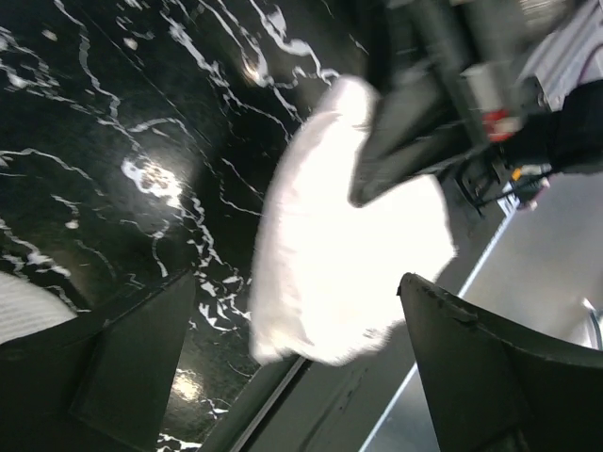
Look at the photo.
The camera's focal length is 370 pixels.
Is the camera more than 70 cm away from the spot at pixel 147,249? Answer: no
